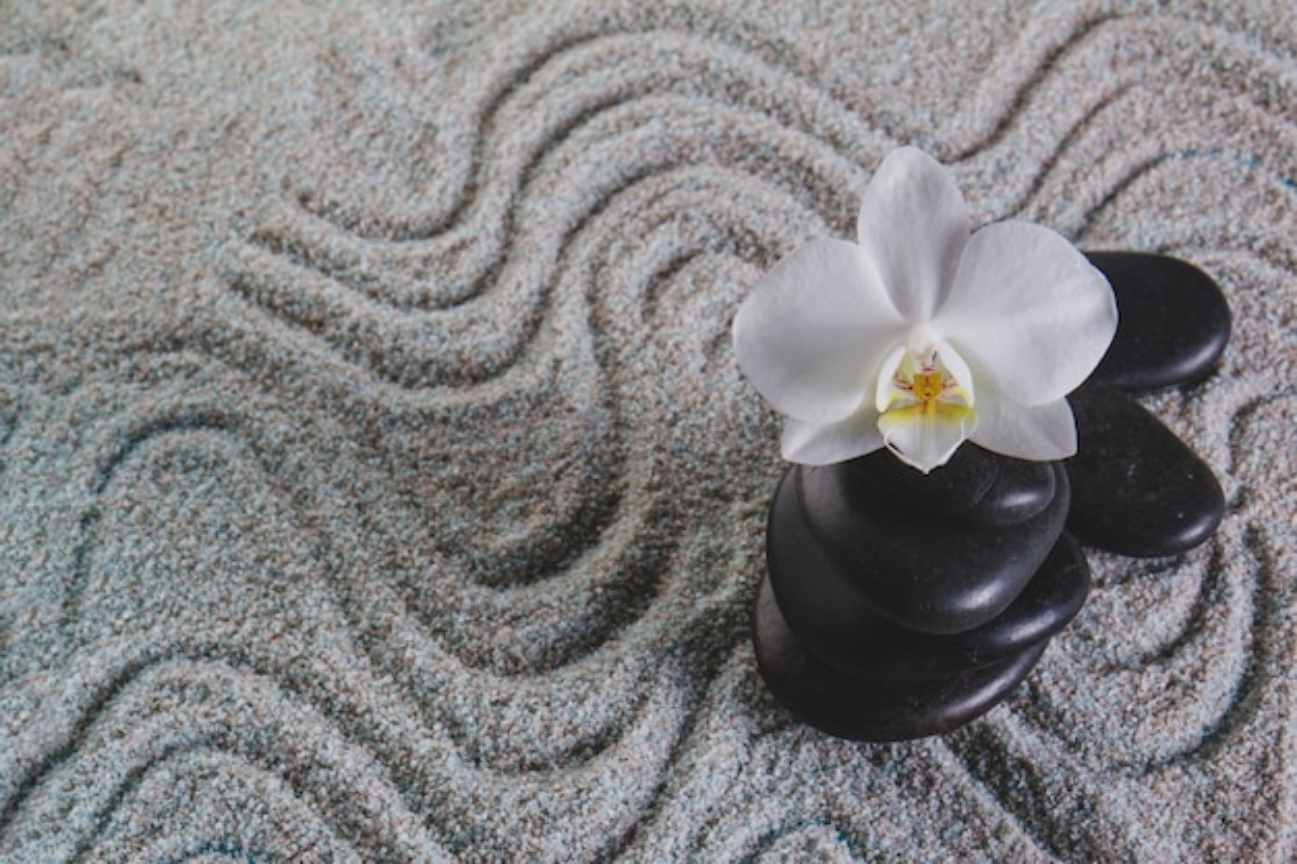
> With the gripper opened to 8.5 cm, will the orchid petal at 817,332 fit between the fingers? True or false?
true
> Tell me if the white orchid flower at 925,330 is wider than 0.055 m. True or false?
true
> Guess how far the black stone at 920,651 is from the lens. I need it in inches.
approximately 21 in
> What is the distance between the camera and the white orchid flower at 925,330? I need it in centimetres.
approximately 49 cm
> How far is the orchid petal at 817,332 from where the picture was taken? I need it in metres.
approximately 0.49 m
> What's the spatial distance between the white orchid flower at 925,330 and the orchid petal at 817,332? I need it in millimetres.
approximately 23 mm
